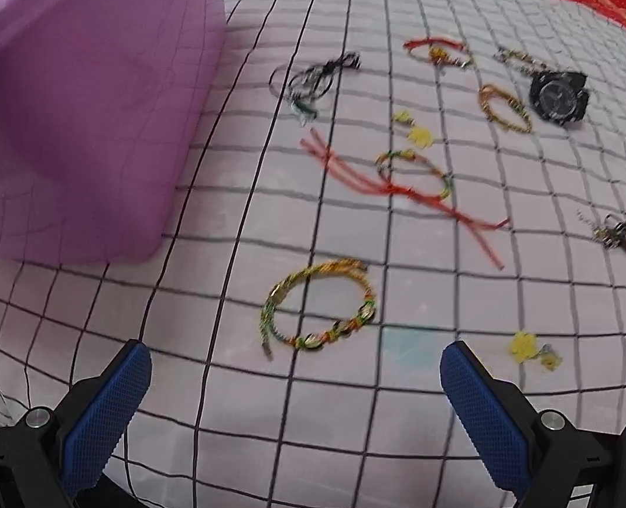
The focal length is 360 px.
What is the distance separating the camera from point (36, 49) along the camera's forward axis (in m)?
0.076

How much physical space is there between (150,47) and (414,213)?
196 mm

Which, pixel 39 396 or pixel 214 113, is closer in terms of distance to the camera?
pixel 39 396

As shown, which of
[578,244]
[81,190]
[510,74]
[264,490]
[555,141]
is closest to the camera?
[81,190]

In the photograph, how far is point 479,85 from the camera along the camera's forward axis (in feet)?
0.985

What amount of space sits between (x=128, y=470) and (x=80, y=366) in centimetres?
7.4

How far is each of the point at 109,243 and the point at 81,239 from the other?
0.062 feet

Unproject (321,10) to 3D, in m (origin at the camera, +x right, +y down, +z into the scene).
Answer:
(0.013, -0.288, 0.356)

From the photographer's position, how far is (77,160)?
12.5 centimetres

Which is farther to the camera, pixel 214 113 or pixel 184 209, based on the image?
pixel 214 113

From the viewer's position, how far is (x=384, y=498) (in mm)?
163

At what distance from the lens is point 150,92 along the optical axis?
0.576ft

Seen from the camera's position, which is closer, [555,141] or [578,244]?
[578,244]

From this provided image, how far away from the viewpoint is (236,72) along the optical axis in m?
0.302

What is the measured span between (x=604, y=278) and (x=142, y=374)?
29.8 cm

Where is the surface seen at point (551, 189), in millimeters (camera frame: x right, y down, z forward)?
(198, -51, 245)

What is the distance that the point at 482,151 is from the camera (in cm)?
26.2

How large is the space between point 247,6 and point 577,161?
16.15 inches

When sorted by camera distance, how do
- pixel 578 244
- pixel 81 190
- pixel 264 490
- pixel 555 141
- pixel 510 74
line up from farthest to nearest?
pixel 510 74, pixel 555 141, pixel 578 244, pixel 264 490, pixel 81 190

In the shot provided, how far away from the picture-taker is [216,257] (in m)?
0.219

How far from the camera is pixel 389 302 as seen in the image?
209 millimetres

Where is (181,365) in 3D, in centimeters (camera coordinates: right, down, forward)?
(-7.5, 6.5, 19.0)

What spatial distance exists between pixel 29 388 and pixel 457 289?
0.982 feet
